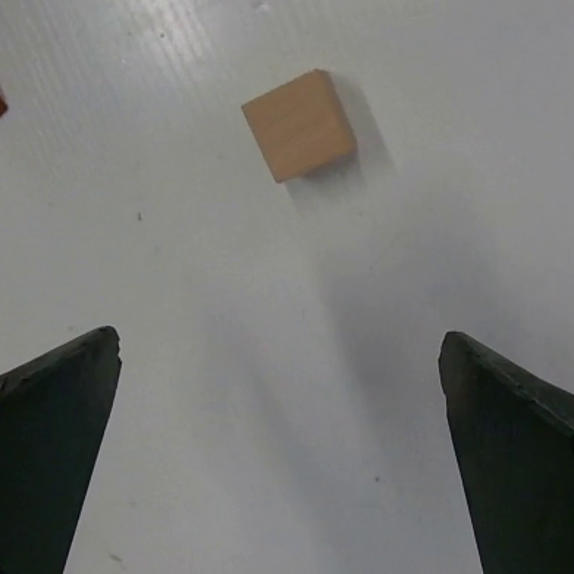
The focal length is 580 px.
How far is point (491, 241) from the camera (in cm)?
22.8
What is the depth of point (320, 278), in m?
0.244
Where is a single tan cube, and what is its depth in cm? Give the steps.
Pixel: (298, 125)
Endpoints: (259, 147), (344, 109)
Size in pixels = sqrt((344 - 259)^2 + (147 - 109)^2) = 93 px
Physical size: about 3.2 cm
Depth = focal length * physical size / size in pixels = 580 * 3.2 / 93 = 20.0 cm
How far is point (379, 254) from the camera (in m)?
0.237
